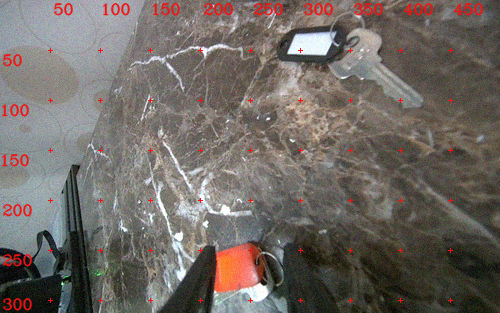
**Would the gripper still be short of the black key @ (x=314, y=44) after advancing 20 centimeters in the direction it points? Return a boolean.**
false

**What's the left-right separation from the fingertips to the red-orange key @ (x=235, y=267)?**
left 0.7 centimeters

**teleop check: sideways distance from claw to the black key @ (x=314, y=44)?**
right 4.3 centimeters

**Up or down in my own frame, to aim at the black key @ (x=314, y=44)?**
up

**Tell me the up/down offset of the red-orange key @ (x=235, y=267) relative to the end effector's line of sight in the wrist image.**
down 1.5 centimeters

